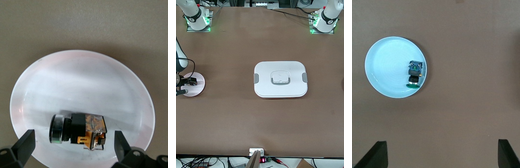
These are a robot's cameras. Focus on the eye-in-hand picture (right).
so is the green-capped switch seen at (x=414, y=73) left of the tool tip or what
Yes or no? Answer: Yes
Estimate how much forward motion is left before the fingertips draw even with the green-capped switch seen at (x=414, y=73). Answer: 379 mm
